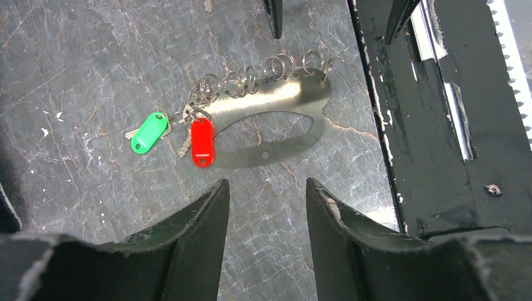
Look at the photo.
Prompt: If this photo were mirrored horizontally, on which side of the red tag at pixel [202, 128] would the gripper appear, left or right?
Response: left

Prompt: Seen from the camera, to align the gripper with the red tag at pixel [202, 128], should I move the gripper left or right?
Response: left

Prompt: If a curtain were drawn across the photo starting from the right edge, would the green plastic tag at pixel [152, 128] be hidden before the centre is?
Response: no

